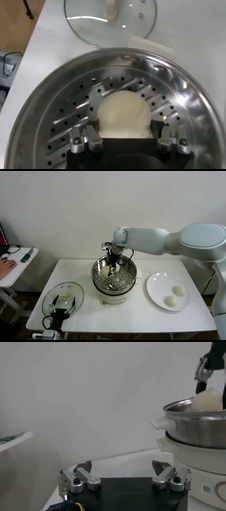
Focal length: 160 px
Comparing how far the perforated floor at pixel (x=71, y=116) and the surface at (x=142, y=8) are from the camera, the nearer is the perforated floor at pixel (x=71, y=116).
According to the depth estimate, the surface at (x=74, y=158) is fourteen centimetres from the camera.
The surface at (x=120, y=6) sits forty-nine centimetres from the camera.
